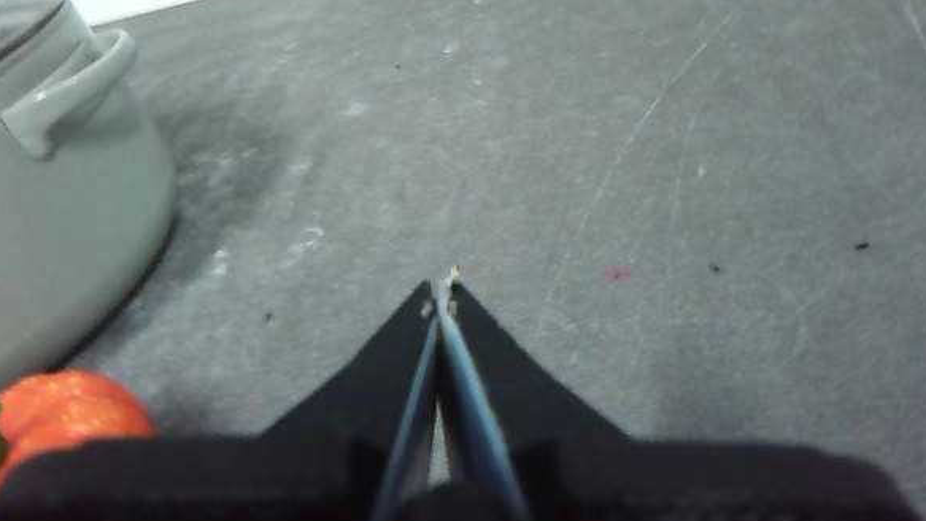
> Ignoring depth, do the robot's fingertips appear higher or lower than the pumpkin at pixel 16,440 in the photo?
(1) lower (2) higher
(2)
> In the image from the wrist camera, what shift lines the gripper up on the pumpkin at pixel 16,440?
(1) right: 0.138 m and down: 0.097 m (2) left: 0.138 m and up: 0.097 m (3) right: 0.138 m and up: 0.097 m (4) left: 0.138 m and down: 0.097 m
(4)
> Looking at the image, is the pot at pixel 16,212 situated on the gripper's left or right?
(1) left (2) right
(1)
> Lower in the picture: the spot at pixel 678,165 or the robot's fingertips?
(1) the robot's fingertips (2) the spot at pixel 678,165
(1)
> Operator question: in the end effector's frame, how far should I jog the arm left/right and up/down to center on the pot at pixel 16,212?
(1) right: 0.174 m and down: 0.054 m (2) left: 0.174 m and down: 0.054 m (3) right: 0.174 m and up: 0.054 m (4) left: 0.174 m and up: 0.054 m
(2)
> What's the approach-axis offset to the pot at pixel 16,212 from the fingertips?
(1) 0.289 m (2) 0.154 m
(2)
